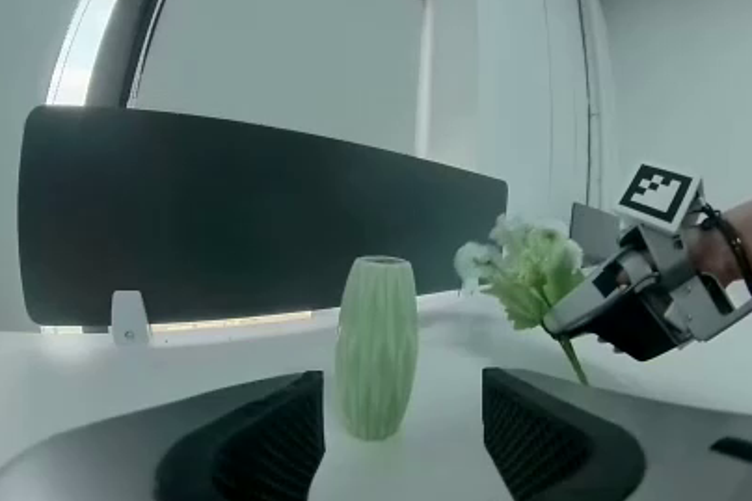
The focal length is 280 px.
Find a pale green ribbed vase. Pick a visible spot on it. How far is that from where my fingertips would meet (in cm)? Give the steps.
Where the fingertips would meet: at (424, 367), depth ≈ 11.0 cm
Pale green ribbed vase: at (378, 310), depth ≈ 16.4 cm
Ahead = object depth − fingertip depth = 16.4 − 11.0 = 5.4 cm
Right of the fingertips ≈ -2.4 cm
Down from the fingertips ≈ -1.0 cm
Straight-line distance = √(ahead² + right² + down²) = √(5.4² + (-2.4)² + (-1.0)²) = 6.0 cm
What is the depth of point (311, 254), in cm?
35.4
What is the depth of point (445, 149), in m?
0.73
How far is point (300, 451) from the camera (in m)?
0.08
